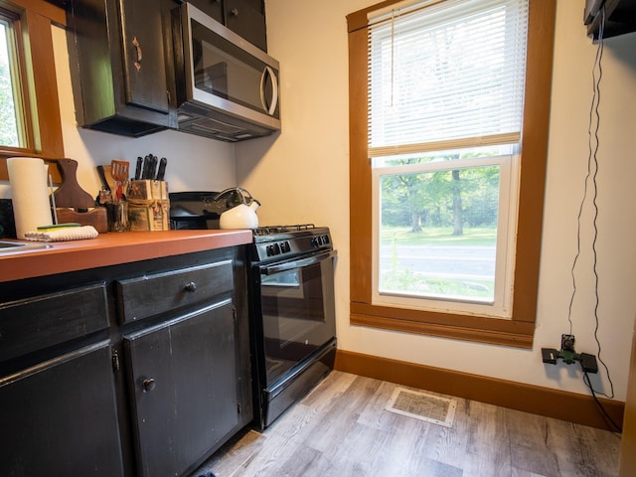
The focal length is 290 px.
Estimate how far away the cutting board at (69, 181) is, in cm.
126.0
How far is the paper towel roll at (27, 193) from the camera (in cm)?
107.1
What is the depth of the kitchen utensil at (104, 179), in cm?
140.7
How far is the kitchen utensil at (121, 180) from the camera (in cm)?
141.0
